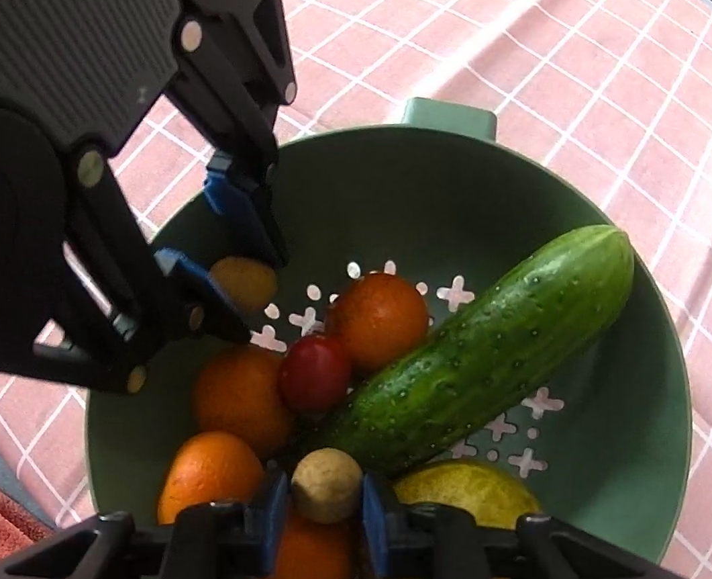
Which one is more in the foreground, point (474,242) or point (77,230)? point (77,230)
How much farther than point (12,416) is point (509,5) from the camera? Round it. 3 in
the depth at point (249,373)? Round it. 7 in
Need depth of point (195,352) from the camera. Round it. 7 in
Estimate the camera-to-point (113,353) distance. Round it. 4 in
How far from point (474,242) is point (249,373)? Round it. 4 in
